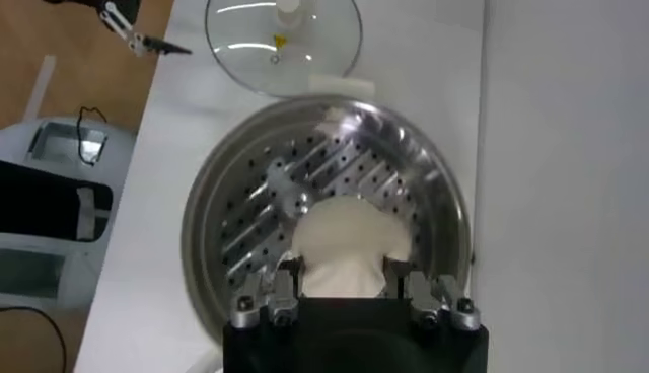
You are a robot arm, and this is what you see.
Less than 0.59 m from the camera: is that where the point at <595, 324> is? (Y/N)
Y
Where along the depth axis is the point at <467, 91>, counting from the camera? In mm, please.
646 mm
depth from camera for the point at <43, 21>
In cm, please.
129.5 cm
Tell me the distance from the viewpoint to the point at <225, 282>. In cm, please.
37.6 cm
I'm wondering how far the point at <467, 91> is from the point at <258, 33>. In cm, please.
41.4 cm
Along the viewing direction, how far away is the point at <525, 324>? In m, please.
0.447 m
